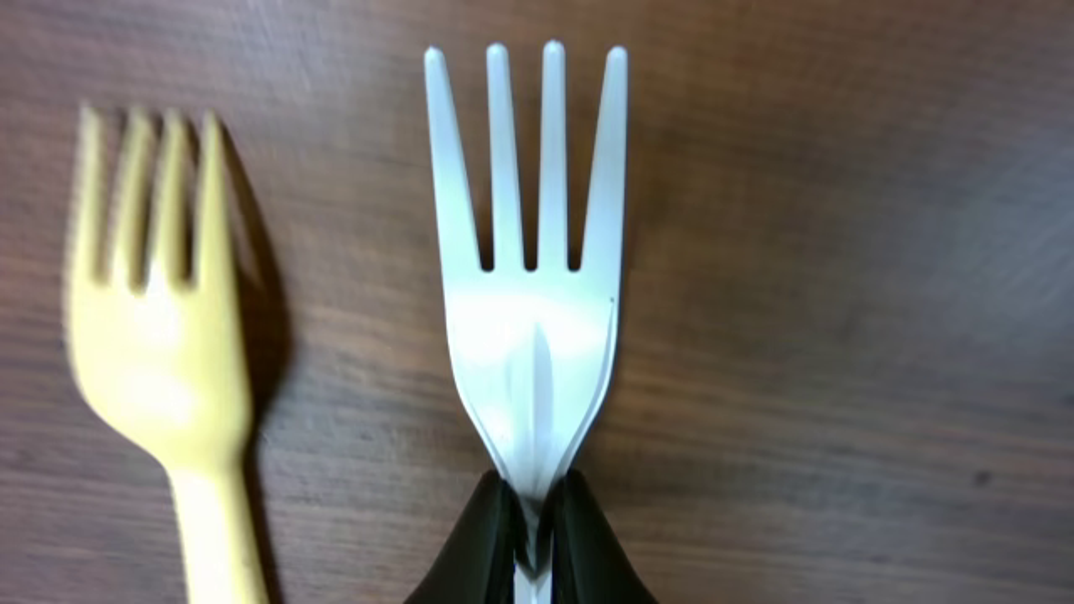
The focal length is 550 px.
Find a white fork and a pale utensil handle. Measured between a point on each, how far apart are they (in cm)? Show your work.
White fork: at (531, 317), depth ≈ 8.5 cm
Pale utensil handle: at (222, 562), depth ≈ 10.1 cm
Gap across the image ≈ 7.5 cm
Depth gap = 10.1 - 8.5 = 1.6 cm
Straight-line distance = √(gap across the image² + depth gap²) = √(7.5² + 1.6²) = 7.7 cm
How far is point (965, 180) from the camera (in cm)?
8.2
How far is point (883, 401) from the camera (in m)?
0.094
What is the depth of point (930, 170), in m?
0.081
